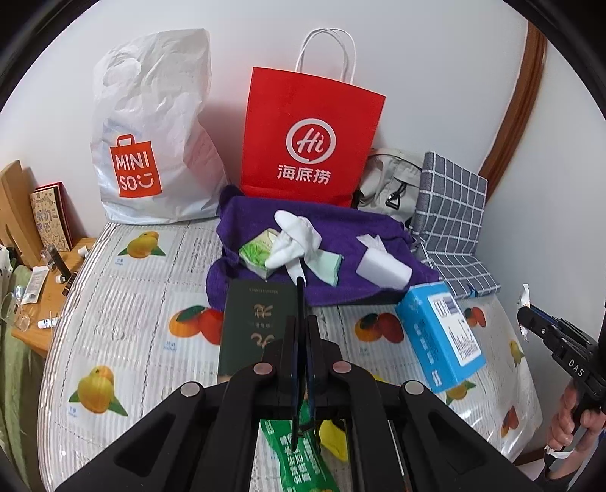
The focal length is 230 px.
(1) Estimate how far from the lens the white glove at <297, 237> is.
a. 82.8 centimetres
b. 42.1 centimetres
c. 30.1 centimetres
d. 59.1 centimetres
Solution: c
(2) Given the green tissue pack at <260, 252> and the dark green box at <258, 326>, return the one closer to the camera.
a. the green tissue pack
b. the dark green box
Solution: b
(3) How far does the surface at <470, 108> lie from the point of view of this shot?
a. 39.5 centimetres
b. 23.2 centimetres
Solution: a
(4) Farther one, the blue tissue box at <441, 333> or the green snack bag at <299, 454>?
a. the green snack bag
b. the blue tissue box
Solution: b
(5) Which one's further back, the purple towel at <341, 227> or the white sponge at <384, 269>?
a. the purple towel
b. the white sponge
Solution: a
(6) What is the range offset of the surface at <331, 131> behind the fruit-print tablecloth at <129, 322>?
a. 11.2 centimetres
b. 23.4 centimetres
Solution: a
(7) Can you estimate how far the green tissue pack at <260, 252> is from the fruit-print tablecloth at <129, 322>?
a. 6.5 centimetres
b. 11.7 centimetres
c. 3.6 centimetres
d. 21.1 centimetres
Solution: d
